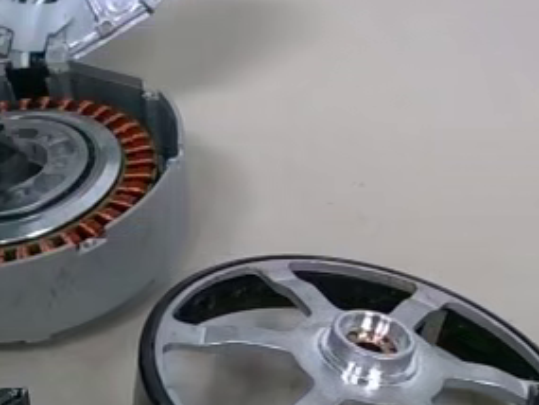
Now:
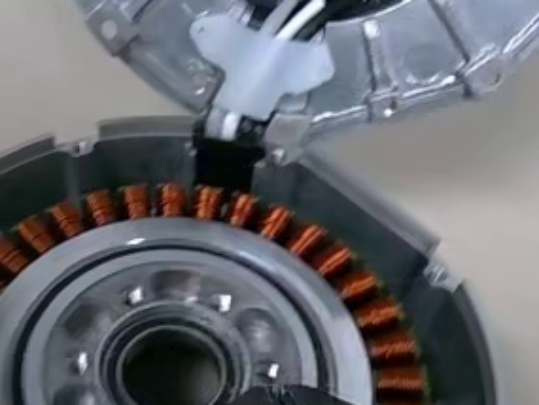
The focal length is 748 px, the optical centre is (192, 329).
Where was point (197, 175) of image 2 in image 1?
[15, 94]
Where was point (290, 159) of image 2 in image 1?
[63, 70]
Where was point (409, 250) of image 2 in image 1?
[135, 91]
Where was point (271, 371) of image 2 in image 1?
[66, 159]
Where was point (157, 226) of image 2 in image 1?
out of view
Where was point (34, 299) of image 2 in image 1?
out of view
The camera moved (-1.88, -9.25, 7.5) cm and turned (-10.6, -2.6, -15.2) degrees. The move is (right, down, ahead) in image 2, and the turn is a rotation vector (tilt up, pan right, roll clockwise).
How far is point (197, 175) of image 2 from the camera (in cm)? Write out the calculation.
In image 1: (15, 94)
Lens distortion: small
Corrected for the turn = (15, 94) rotated by (10.6, 2.6, 15.2) degrees = (129, -103)
Disparity in y = -103 - 175 = -278 px
Pixels from centre = -103 - 329 = -432 px
Depth = (focal length * move down - pixels from centre * move ahead) / disparity = (748 * (-9.25) - (-432) * 7.5) / (-278) = (-6919 - (-3240)) / (-278) = -3679 / (-278) = 13.2 cm
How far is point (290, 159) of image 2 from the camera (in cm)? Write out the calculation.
In image 1: (63, 70)
Lens distortion: small
Corrected for the turn = (63, 70) rotated by (10.6, 2.6, 15.2) degrees = (185, -118)
Disparity in y = -118 - 159 = -277 px
Pixels from centre = -118 - 329 = -447 px
Depth = (focal length * move down - pixels from centre * move ahead) / disparity = (748 * (-9.25) - (-447) * 7.5) / (-277) = (-6919 - (-3352.5)) / (-277) = -3566.5 / (-277) = 12.9 cm
